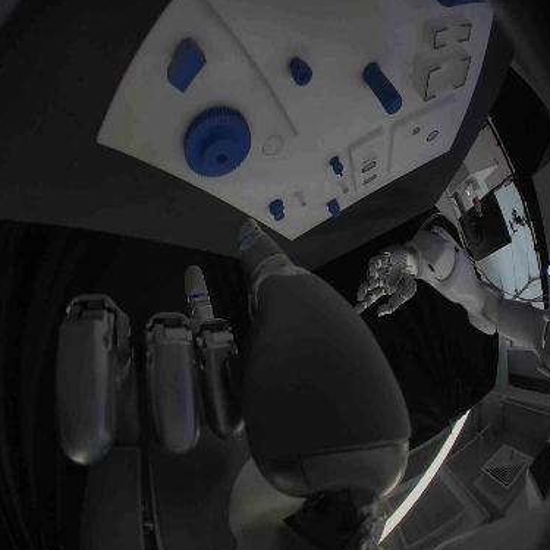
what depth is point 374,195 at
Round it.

0.39 meters

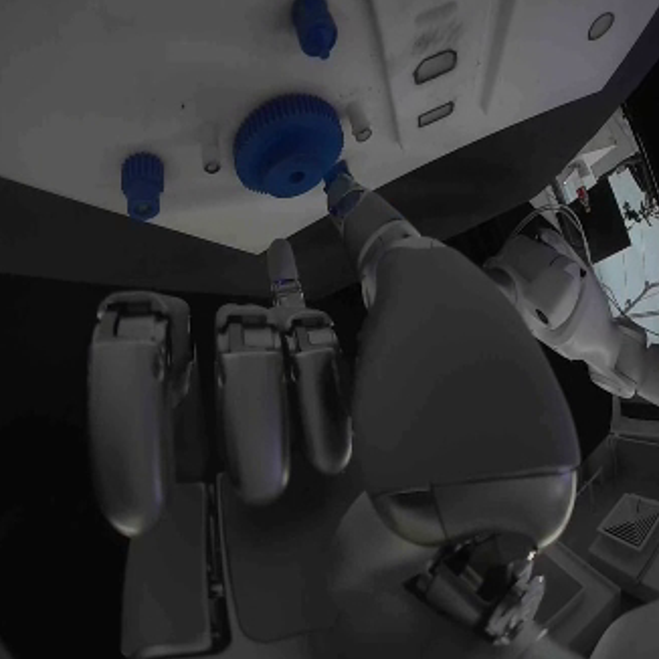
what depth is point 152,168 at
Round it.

0.11 meters

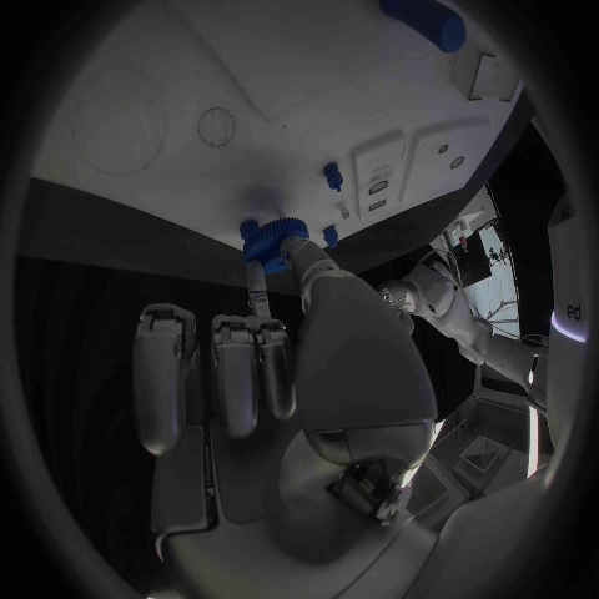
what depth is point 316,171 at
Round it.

0.13 meters

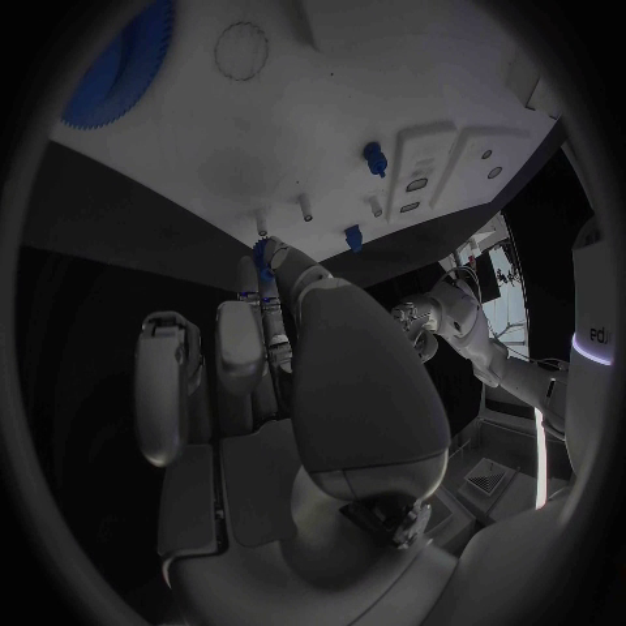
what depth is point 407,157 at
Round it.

0.10 meters

